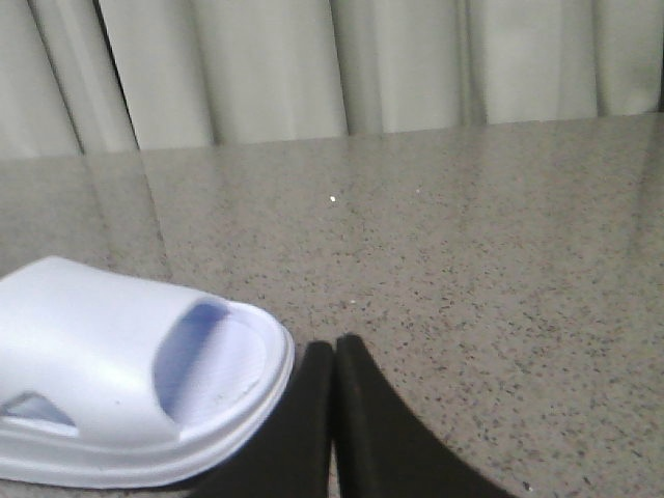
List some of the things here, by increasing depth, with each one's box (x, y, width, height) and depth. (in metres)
- white plastic slipper: [0, 257, 294, 231], 0.186 m
- white curtain: [0, 0, 664, 159], 0.609 m

